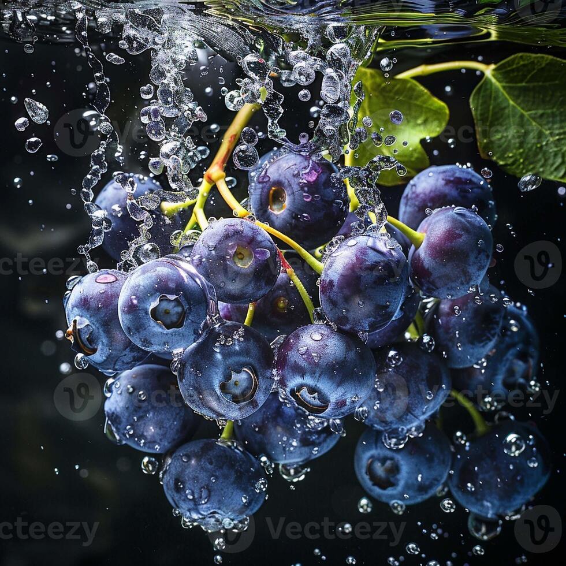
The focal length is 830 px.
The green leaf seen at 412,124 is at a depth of 6 in.
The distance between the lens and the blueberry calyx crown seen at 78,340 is 5 in.
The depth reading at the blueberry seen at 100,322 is 5 in.
